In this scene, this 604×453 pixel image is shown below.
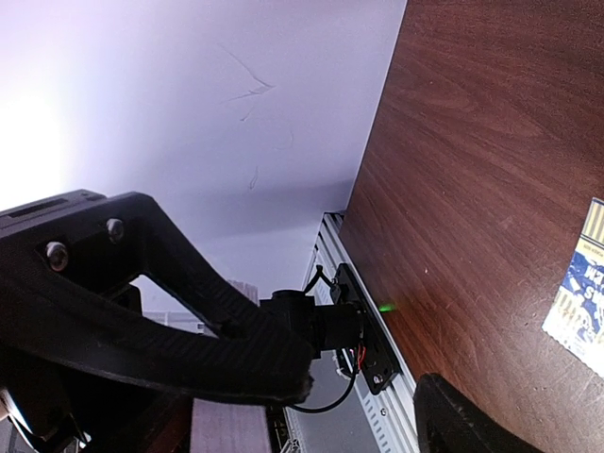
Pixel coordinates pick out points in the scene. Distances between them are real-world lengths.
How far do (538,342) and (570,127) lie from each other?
0.15 meters

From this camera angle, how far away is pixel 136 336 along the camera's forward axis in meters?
0.05

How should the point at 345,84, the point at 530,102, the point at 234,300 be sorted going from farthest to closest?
the point at 345,84 → the point at 530,102 → the point at 234,300

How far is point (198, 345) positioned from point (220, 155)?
0.45m

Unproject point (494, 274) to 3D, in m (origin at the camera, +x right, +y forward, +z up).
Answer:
(0.153, 0.230, -0.041)

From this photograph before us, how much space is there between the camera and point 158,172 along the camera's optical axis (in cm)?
46.9

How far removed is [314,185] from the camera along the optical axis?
543 millimetres

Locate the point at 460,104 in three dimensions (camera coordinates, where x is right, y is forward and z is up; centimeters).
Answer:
(14.7, 26.8, 11.5)

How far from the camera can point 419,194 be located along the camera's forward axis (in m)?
0.33

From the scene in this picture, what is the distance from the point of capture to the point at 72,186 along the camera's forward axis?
0.44 metres

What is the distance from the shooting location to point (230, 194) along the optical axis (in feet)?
1.72

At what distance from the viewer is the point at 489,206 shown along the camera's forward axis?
23.8cm

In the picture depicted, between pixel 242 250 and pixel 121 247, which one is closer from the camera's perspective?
pixel 121 247

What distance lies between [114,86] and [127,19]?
9.9 centimetres

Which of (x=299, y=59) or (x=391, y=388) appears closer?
(x=391, y=388)

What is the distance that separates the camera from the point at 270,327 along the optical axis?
7.2 cm

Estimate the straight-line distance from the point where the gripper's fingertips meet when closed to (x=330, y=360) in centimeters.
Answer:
47.1

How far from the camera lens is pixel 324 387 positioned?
53.9cm

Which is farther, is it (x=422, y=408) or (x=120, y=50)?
(x=120, y=50)

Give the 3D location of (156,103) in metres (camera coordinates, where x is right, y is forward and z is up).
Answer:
(-0.217, 0.405, 0.174)

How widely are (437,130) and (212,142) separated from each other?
0.32 meters

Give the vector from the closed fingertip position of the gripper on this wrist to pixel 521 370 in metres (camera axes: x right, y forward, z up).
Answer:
(0.162, 0.097, -0.057)

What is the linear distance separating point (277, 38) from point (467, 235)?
0.34 metres

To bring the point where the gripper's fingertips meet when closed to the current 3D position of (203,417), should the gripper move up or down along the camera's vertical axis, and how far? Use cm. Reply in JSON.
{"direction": "up", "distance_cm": 1.7}

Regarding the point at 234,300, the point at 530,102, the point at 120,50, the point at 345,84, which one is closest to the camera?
the point at 234,300

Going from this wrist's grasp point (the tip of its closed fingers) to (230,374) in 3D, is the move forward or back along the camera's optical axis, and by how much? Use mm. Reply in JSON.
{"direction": "back", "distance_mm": 37}

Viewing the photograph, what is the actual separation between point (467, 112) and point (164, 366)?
0.986 ft
